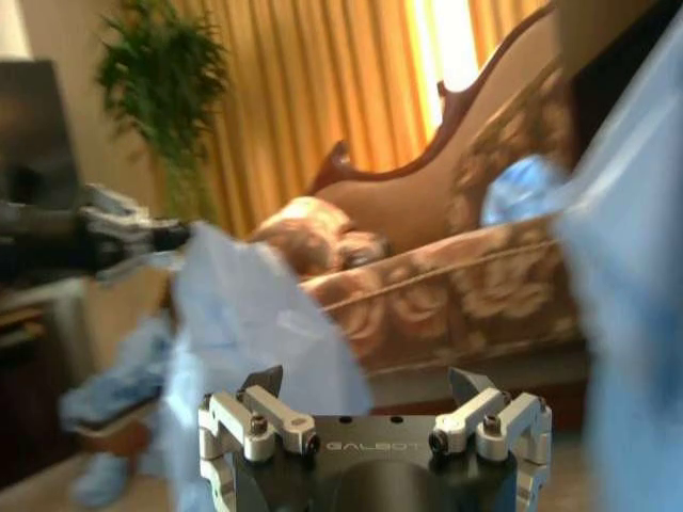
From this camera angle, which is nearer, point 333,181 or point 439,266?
point 439,266

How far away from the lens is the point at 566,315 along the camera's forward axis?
2.541ft

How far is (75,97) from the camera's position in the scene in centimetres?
221.7

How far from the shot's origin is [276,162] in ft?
9.099

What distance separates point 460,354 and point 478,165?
0.776m

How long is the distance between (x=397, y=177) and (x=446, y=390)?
3.444 feet

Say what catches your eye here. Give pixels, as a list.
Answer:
- bag (245, 310)

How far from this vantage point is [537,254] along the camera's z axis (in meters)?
0.805

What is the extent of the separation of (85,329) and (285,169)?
5.174 feet

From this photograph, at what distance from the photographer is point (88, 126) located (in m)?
2.246

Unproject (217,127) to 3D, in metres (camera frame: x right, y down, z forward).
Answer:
(-1.044, -0.825, 2.803)

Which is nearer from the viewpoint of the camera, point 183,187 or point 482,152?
point 482,152

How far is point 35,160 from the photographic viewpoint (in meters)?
1.932

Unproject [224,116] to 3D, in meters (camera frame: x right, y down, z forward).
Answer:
(-0.973, -0.880, 2.774)

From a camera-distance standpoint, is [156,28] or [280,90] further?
[280,90]

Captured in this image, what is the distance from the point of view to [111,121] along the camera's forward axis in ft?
6.510

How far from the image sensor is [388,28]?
2.299 metres

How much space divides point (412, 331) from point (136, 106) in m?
1.903
